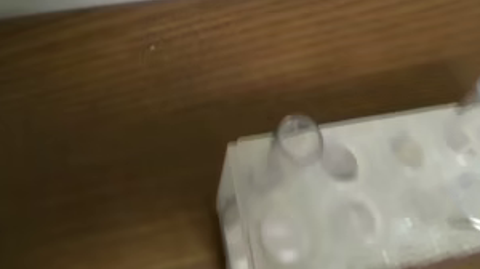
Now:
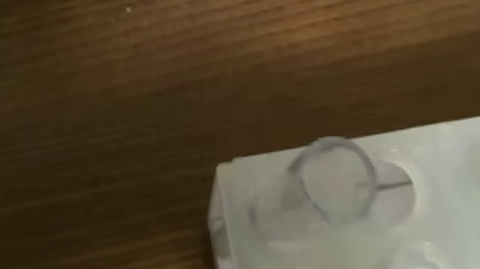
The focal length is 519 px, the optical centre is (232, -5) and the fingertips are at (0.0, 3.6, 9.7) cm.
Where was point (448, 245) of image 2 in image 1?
[380, 201]
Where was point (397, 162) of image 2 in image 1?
[345, 144]
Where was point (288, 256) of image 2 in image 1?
[272, 199]
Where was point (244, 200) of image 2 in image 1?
[244, 167]
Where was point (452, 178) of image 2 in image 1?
[382, 157]
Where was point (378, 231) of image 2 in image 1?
[331, 186]
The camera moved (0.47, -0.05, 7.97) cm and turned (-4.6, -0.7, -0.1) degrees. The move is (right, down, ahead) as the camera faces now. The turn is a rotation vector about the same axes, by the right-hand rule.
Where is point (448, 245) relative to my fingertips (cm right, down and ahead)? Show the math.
In image 1: (380, 201)
Lens distortion: small
Corrected for the turn = (380, 201) rotated by (4.6, 0.7, 0.1) degrees = (382, 155)
Disparity in y = 155 − 245 = -90 px
Pixels from centre = 155 − (-5) = 160 px
Depth = (focal length × move down − pixels from centre × move ahead) / disparity = (519 × (-0.05) − 160 × 7.97) / (-90) = (-25.95 − 1275.2) / (-90) = -1301.15 / (-90) = 14.5 cm
Right of the camera = (x − centre x) × depth / focal length = (448 − 232) × 14.5 / 519 = 6.0 cm
Down from the camera = (y − centre y) × depth / focal length = (245 − (-5)) × 14.5 / 519 = 7.0 cm
Offset = (right, down, depth) − fingertips = (6.0, 7.0, 14.5) − (0.0, 3.6, 9.7) = (6.0, 3.4, 4.8) cm
Between the fingers? no
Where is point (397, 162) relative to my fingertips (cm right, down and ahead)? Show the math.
In image 1: (345, 144)
Lens distortion: small
Corrected for the turn = (345, 144) rotated by (4.6, 0.7, 0.1) degrees = (349, 100)
Disparity in y = 100 − 162 = -62 px
Pixels from centre = 100 − (-5) = 105 px
Depth = (focal length × move down − pixels from centre × move ahead) / disparity = (519 × (-0.05) − 105 × 7.97) / (-62) = (-25.95 − 836.85) / (-62) = -862.8 / (-62) = 13.9 cm
Right of the camera = (x − centre x) × depth / focal length = (397 − 232) × 13.9 / 519 = 4.4 cm
Down from the camera = (y − centre y) × depth / focal length = (162 − (-5)) × 13.9 / 519 = 4.5 cm
Offset = (right, down, depth) − fingertips = (4.4, 4.5, 13.9) − (0.0, 3.6, 9.7) = (4.4, 0.9, 4.2) cm
Between the fingers? no
